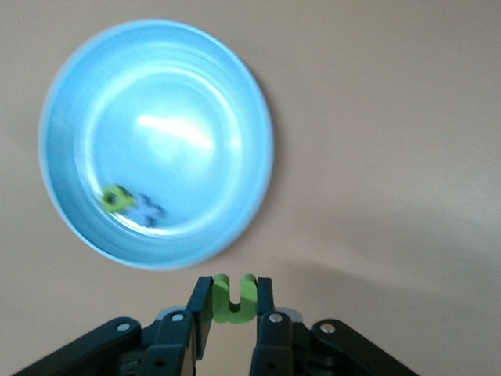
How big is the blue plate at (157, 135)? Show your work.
Actual span ≈ 19.8 cm
Opposite edges: (156, 20), (156, 269)
Apparent span = 269 - 20 = 249 px
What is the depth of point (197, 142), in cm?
26.0
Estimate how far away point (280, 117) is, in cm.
25.0
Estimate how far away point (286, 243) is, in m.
0.255
